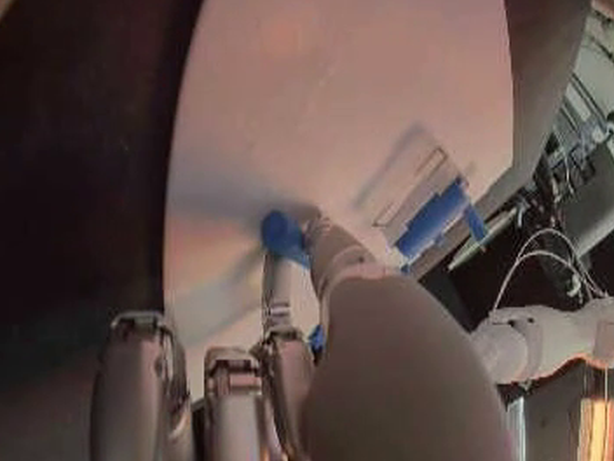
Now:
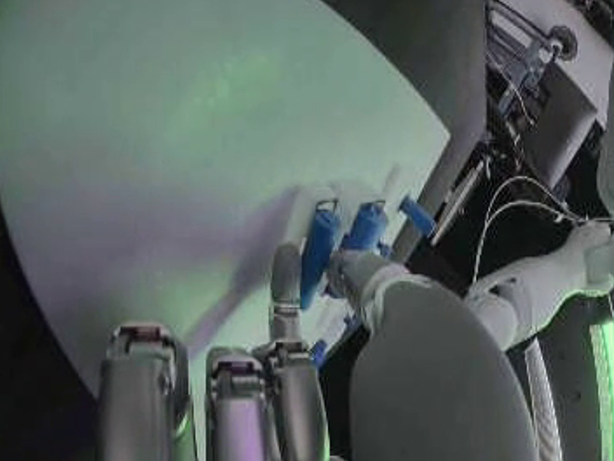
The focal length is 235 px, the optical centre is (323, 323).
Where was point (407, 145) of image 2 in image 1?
[487, 148]
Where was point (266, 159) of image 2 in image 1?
[420, 78]
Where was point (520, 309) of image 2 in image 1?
[532, 349]
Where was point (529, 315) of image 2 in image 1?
[539, 357]
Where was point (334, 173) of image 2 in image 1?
[443, 132]
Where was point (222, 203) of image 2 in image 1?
[380, 87]
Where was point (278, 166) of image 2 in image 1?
[422, 92]
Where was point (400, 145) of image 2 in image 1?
[484, 144]
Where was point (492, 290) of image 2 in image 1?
[510, 322]
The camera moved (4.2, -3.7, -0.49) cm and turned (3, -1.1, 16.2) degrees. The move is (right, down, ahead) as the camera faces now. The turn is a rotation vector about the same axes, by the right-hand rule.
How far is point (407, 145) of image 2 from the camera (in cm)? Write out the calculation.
Match in image 1: (487, 148)
Lens distortion: too large to triangulate
Depth by eye ≈ 17.3 cm
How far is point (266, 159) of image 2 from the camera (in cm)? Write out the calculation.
Match in image 1: (420, 78)
Lens distortion: too large to triangulate
Depth by eye ≈ 8.5 cm
